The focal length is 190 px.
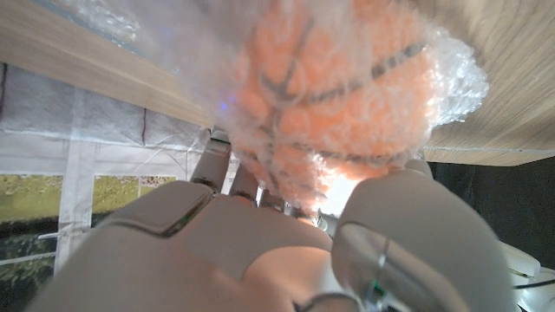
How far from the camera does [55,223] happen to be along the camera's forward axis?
33.2cm

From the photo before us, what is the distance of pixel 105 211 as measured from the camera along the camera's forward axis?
0.381 meters

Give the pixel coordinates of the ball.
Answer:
[347, 104]
